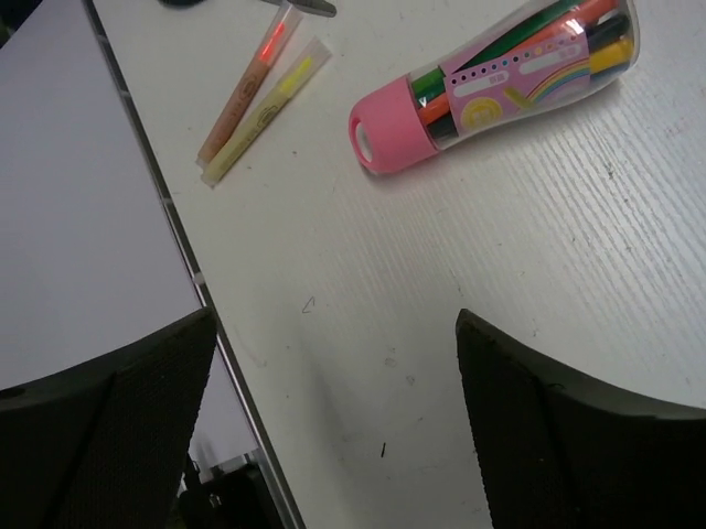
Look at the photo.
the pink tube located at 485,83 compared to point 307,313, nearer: pink tube located at 485,83
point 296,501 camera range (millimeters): 277
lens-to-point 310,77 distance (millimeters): 269
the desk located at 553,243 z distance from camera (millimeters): 219
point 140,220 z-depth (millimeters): 322
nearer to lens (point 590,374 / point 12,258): point 590,374
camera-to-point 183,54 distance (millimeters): 308
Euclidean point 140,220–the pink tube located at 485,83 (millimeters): 258
